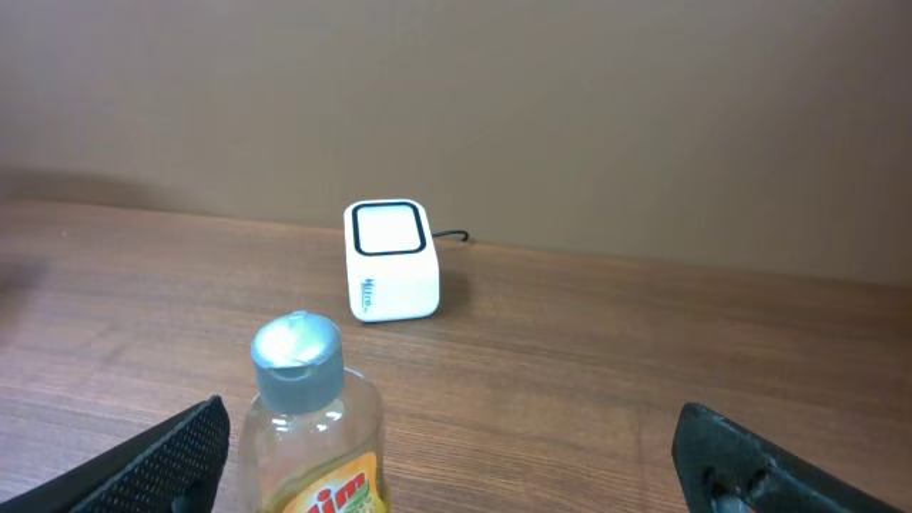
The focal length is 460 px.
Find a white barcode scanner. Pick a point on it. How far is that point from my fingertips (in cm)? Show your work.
Where the fingertips would meet: pixel (450, 425), depth ≈ 9.5 cm
White barcode scanner: pixel (391, 255), depth ≈ 46.4 cm
Forward = object depth − fingertip depth = 46.4 − 9.5 = 36.9 cm
Right of the fingertips ≈ -6.0 cm
Down from the fingertips ≈ -3.4 cm
Straight-line distance = √(forward² + right² + down²) = √(36.9² + (-6.0)² + (-3.4)²) = 37.5 cm
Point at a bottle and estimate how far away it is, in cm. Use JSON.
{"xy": [311, 435], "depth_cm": 16.9}
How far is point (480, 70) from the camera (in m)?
0.561
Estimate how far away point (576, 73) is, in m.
0.540
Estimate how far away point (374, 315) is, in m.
0.464
